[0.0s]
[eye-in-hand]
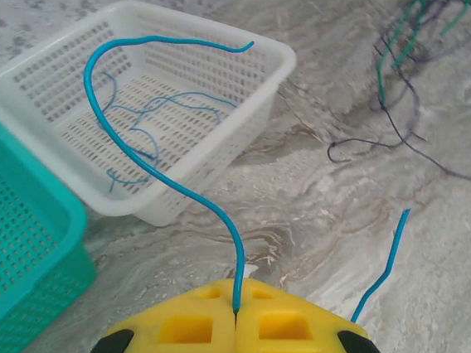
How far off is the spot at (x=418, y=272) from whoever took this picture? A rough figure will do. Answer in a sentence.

The distance from the camera to the spot at (x=418, y=272) comes out to 29 cm.

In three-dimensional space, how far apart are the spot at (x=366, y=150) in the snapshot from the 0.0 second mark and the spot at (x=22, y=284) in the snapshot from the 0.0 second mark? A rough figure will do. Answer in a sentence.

As the crow flies, the spot at (x=366, y=150) in the snapshot from the 0.0 second mark to the spot at (x=22, y=284) in the snapshot from the 0.0 second mark is 36 cm.

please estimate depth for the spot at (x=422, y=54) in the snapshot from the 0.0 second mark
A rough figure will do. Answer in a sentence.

The picture puts the spot at (x=422, y=54) in the snapshot from the 0.0 second mark at a depth of 47 cm.

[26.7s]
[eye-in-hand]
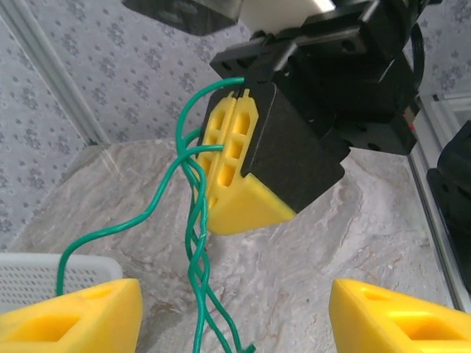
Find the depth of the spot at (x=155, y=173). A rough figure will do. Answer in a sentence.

The camera sees the spot at (x=155, y=173) at a depth of 66 cm.

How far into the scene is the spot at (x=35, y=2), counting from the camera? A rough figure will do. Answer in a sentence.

The estimated depth of the spot at (x=35, y=2) from the camera is 64 cm.

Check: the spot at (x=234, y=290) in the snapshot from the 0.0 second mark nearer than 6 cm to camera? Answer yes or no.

no

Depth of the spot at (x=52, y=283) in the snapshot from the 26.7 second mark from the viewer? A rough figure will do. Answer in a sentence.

Looking through the camera, the spot at (x=52, y=283) in the snapshot from the 26.7 second mark is about 43 cm away.

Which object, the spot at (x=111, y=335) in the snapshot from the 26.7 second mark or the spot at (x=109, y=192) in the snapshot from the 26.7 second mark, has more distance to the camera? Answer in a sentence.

Given the spot at (x=111, y=335) in the snapshot from the 26.7 second mark and the spot at (x=109, y=192) in the snapshot from the 26.7 second mark, the farther one from the lens is the spot at (x=109, y=192) in the snapshot from the 26.7 second mark.

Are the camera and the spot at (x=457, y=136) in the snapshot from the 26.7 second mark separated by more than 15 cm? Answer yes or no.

yes

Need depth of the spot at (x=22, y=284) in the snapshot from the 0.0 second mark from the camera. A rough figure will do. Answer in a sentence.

Judging by eye, the spot at (x=22, y=284) in the snapshot from the 0.0 second mark is 23 cm from the camera.

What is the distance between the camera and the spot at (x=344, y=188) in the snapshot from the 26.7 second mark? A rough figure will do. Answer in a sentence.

Looking through the camera, the spot at (x=344, y=188) in the snapshot from the 26.7 second mark is about 52 cm away.

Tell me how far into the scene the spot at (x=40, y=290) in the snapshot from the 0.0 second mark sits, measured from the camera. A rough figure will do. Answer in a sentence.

Judging by eye, the spot at (x=40, y=290) in the snapshot from the 0.0 second mark is 26 cm from the camera.

